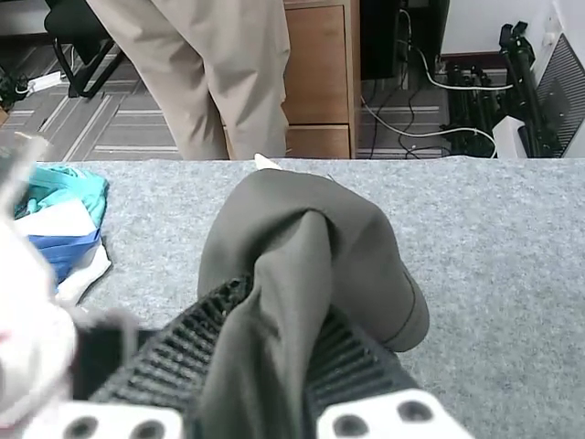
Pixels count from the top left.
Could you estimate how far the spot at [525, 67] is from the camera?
~108.0 cm
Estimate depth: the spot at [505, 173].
~44.9 cm
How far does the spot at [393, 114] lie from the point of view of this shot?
~138.5 cm
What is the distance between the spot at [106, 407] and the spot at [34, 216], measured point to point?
~55.7 cm
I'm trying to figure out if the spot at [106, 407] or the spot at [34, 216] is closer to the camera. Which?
the spot at [106, 407]
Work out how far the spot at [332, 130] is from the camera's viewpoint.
~107.5 cm
